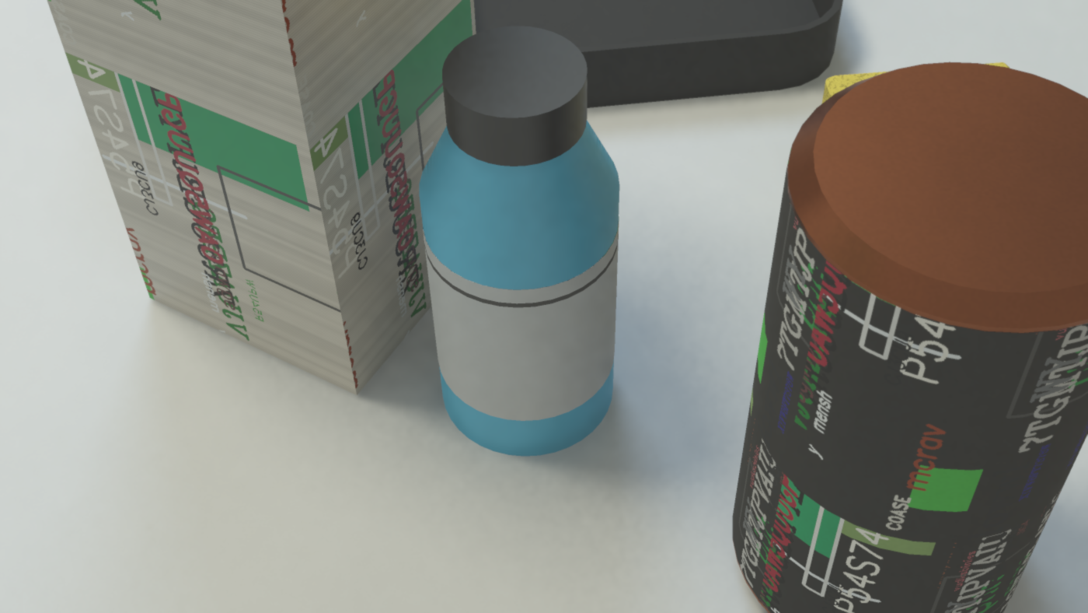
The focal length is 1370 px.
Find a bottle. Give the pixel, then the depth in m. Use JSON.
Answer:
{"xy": [521, 244], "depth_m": 0.291}

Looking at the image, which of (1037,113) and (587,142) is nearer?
(1037,113)

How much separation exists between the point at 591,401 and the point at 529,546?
0.039 m

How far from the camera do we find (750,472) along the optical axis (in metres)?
0.294

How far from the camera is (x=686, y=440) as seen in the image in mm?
348

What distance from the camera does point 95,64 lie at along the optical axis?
0.316m

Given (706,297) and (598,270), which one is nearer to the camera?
(598,270)

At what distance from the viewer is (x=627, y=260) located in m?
0.391

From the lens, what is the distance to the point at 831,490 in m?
0.264

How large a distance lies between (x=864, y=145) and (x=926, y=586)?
94 millimetres

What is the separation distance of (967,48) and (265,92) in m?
0.260

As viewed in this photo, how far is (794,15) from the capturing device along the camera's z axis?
0.460 meters

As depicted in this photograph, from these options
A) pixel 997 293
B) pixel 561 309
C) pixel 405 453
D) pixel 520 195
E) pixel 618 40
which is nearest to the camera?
pixel 997 293

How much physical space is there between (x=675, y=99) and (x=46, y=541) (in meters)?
0.229

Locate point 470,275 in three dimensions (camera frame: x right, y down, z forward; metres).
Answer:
(-0.016, -0.007, 0.300)

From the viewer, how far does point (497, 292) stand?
0.301m

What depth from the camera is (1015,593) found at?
318 millimetres

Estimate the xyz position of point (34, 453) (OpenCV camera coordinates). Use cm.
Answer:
(-13.0, 3.7, 34.9)
